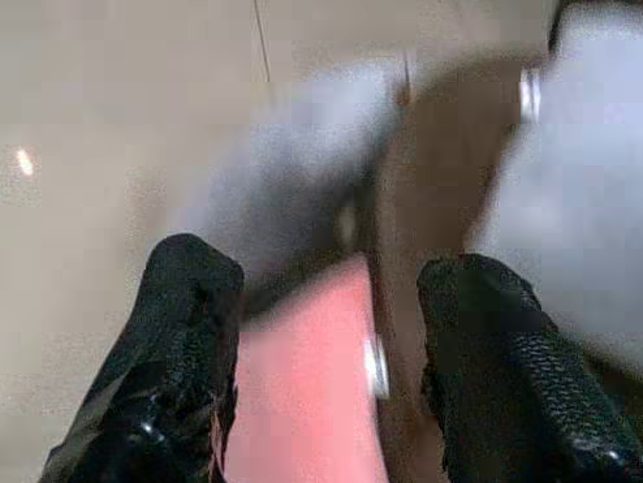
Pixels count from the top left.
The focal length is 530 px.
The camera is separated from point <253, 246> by 58.2cm.
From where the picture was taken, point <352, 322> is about 41.6cm away.
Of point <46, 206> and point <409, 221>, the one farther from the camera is point <46, 206>.
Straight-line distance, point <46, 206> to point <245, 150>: 48.1cm.
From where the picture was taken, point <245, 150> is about 50.4cm away.
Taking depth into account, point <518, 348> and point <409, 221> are 35.2cm apart.
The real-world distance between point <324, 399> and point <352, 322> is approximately 6.9cm.
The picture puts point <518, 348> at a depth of 6.9cm.
